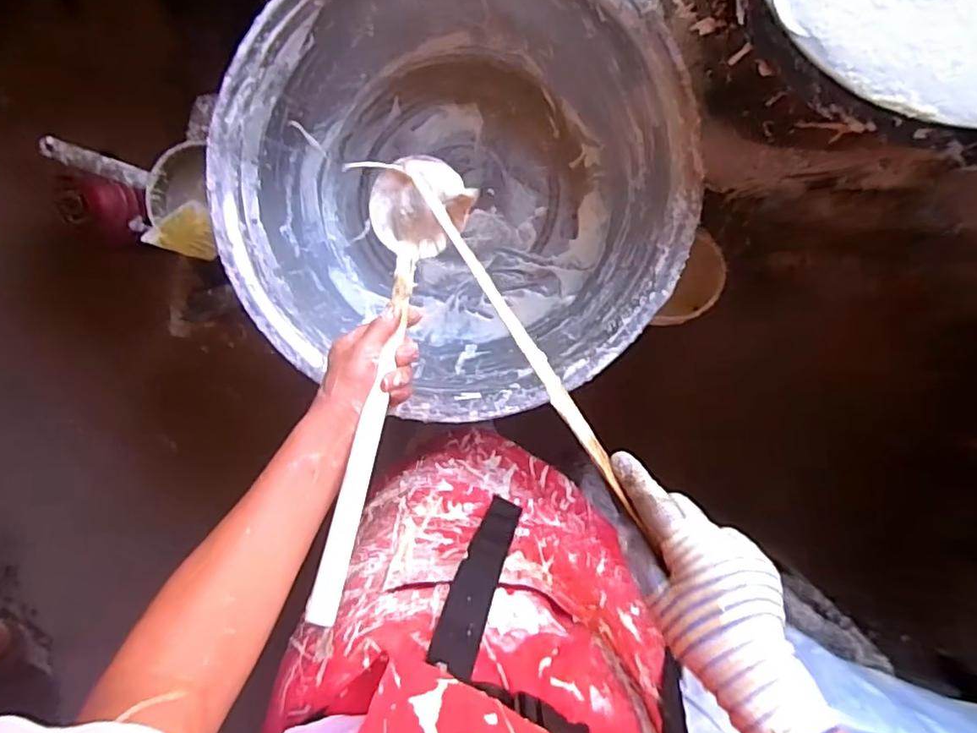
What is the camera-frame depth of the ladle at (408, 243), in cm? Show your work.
Edges: (456, 173), (305, 623)
True size across the view ≈ 39.0 cm
Size in pixels = √((456 − 305)² + (623 − 173)²) = 475 px
Focal length ≈ 600 px
Distance = focal length × true size ÷ size in pixels = 600 × 39.0 ÷ 475 = 49.3 cm
